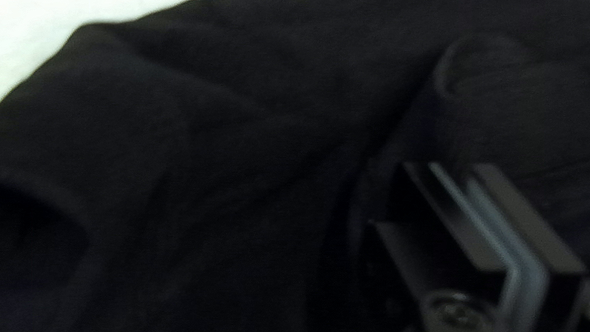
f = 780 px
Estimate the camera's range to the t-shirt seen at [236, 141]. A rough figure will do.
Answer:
17 cm
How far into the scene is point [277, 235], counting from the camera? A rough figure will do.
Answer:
19 cm
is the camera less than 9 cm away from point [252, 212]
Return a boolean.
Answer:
false
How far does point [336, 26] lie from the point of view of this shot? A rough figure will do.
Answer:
19 cm
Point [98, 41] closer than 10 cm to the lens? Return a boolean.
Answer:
false
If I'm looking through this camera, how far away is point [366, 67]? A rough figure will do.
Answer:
19 cm
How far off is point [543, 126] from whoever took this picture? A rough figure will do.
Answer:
21 cm
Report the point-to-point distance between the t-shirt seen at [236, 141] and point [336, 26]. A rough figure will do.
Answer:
4 cm
